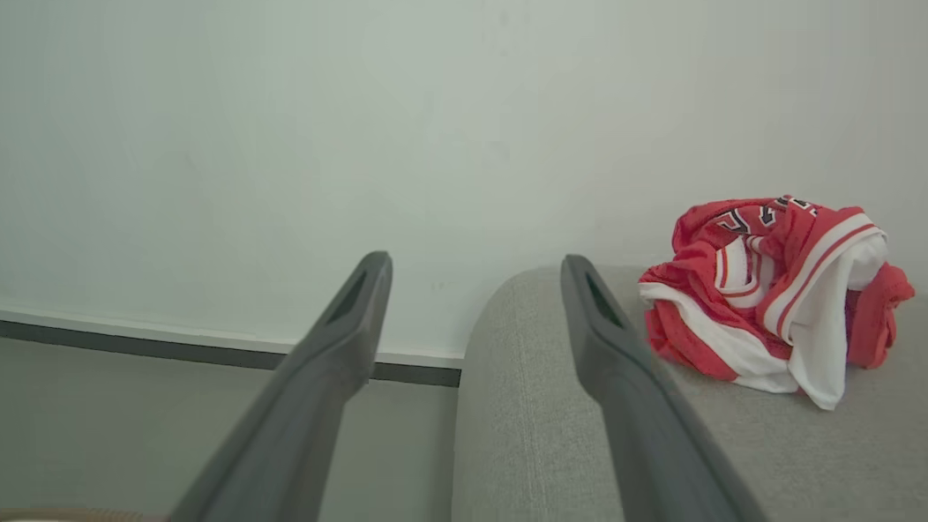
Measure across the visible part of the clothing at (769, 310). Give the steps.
Physical span ~ 13.8 cm
Endpoints: (748, 387), (801, 200)
Span in pixels = sqrt((801 - 748)**2 + (387 - 200)**2) = 194 px
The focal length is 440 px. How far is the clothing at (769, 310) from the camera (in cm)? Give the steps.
Distance from the camera = focal length * physical span / span in pixels = 440 * 13.8 / 194 = 31.3 cm
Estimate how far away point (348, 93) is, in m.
0.541
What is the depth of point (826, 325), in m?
0.279
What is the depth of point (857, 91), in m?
0.537
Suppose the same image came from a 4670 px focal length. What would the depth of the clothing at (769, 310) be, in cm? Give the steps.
Distance from the camera = focal length * physical span / span in pixels = 4670 * 13.8 / 194 = 332.2 cm
